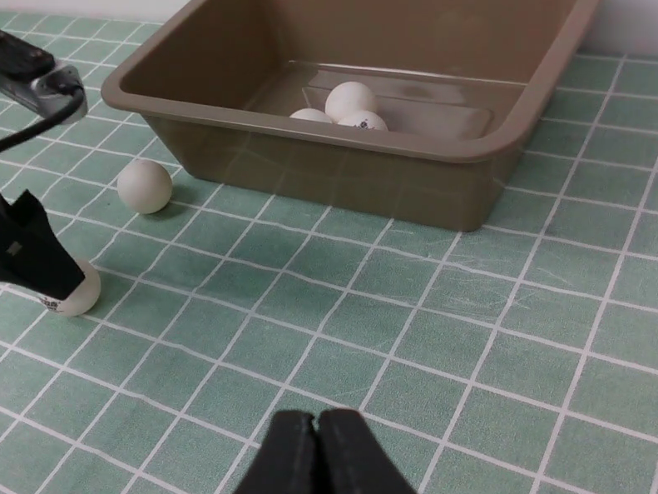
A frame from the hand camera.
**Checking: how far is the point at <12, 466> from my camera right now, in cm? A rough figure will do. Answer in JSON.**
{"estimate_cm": 43}

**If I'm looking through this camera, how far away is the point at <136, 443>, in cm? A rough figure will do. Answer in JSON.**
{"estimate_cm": 43}

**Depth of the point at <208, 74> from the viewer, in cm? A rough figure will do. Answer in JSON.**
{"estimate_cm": 61}

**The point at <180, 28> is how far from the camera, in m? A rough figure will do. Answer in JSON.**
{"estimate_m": 0.58}

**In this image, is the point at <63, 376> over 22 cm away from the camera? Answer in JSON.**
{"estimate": true}

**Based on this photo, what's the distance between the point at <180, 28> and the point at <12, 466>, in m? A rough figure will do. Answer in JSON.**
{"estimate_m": 0.34}

